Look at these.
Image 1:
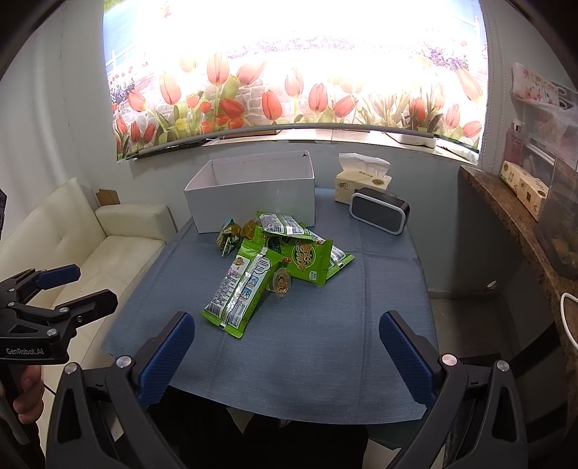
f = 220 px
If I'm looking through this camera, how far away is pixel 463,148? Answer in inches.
21
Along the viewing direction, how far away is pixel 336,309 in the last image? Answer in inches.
13
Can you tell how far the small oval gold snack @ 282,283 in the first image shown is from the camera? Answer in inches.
14
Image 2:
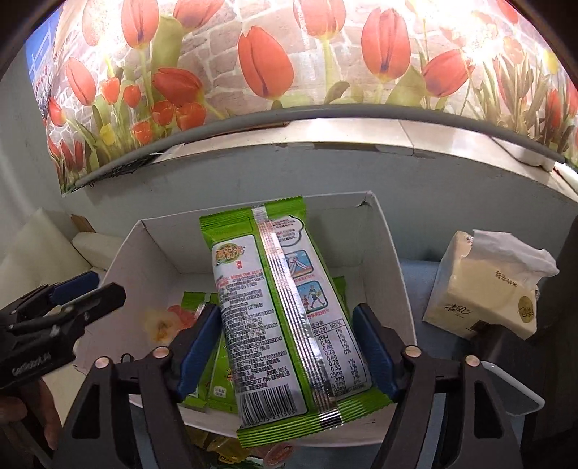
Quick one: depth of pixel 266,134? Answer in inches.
13
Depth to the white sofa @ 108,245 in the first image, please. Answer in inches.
38
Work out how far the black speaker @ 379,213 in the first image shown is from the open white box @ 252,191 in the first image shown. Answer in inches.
11
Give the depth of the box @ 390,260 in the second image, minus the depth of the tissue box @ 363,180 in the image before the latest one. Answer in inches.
-14
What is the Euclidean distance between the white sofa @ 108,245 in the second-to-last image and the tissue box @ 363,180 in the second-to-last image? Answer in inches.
51
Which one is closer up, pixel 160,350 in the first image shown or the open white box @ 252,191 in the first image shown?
pixel 160,350 in the first image shown
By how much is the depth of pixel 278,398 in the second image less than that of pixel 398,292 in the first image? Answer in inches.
11
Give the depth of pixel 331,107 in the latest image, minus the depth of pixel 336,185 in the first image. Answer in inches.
-13
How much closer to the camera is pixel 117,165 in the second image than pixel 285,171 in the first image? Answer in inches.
12
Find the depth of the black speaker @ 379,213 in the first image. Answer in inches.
18
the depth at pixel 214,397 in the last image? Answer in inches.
8
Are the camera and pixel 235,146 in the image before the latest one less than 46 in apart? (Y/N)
Y
